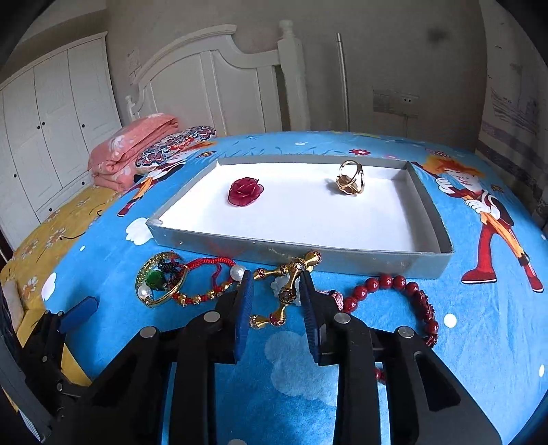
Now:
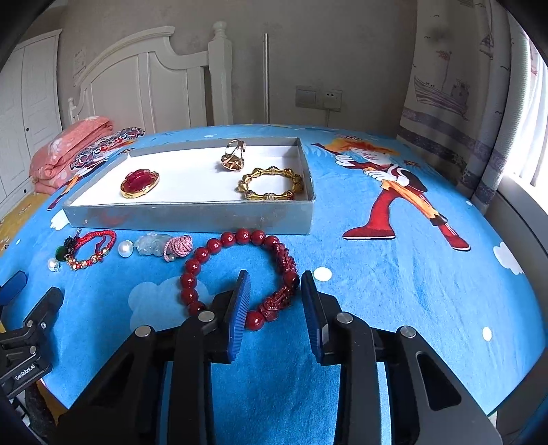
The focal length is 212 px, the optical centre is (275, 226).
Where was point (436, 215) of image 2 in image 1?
[522, 253]
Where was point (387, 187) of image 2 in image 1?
[485, 221]
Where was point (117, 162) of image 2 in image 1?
[206, 171]
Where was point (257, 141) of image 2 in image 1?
[366, 161]
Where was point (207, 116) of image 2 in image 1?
[281, 116]
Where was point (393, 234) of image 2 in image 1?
[495, 277]
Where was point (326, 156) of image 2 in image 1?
[428, 179]
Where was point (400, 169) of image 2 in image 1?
[490, 197]
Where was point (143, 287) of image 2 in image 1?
[282, 337]
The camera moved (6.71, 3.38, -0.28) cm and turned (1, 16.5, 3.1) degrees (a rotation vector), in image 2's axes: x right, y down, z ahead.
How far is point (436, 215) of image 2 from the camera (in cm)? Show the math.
Same point in image 1: (522, 253)
Lens distortion: too large to triangulate
Depth ≈ 19.6 cm
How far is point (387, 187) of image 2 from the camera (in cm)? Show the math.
Same point in image 1: (485, 221)
Lens distortion: too large to triangulate
Depth ≈ 24.2 cm
